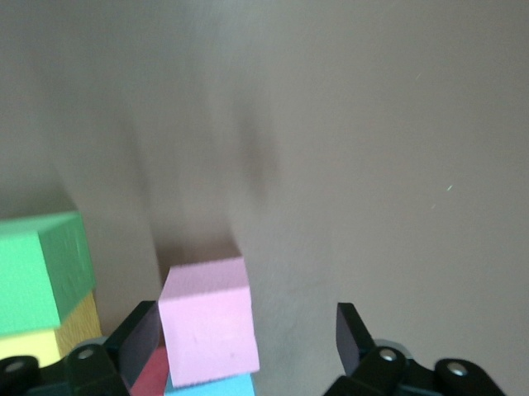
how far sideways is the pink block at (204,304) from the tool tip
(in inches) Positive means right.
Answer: -1.1
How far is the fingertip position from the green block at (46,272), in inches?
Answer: 4.9
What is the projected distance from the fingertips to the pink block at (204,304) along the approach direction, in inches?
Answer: 1.0
